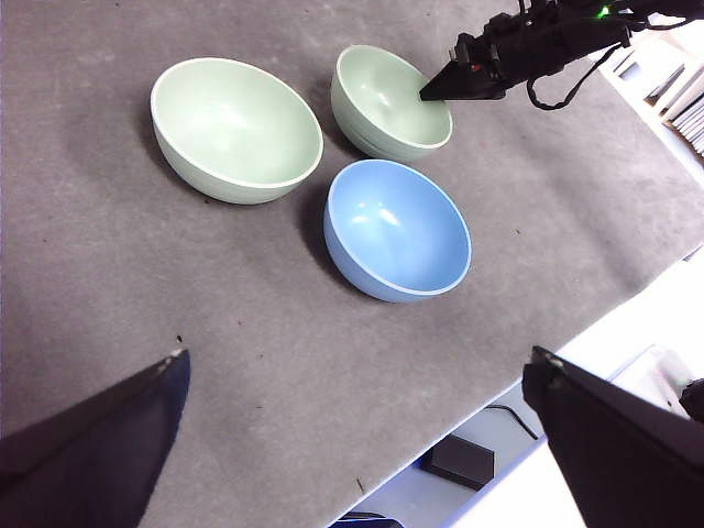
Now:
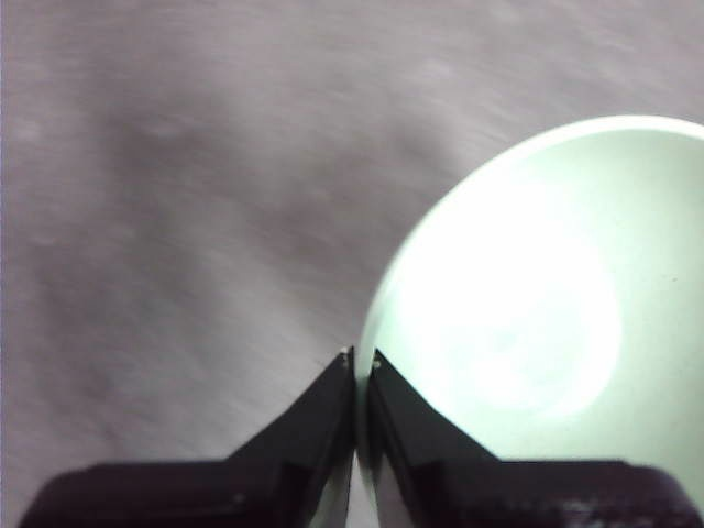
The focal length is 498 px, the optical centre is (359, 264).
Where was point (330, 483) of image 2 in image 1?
on the gripper
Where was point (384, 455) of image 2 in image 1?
on the gripper
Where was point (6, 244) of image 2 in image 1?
out of view
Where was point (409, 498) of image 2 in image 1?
on the gripper
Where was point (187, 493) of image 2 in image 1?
on the gripper
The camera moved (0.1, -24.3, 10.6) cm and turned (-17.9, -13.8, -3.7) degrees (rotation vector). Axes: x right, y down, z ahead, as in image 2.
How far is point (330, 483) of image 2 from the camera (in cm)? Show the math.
Match in image 1: it moves with the camera, so can't triangulate
Depth: about 9.1 cm
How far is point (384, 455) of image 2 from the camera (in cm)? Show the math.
Match in image 1: it moves with the camera, so can't triangulate
Depth: about 9.3 cm
